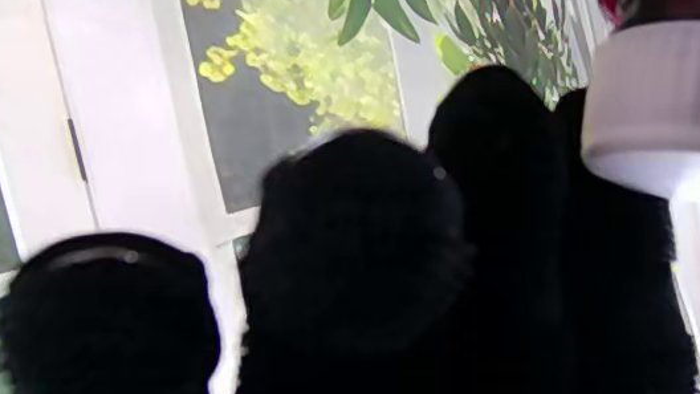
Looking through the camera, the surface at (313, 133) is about 0.588 m away.
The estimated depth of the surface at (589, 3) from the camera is 0.932 m.
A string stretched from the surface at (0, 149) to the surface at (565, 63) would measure 0.658 m.
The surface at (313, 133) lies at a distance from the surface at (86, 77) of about 0.187 m.
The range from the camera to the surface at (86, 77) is 0.458 m.
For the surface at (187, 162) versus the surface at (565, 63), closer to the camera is the surface at (187, 162).
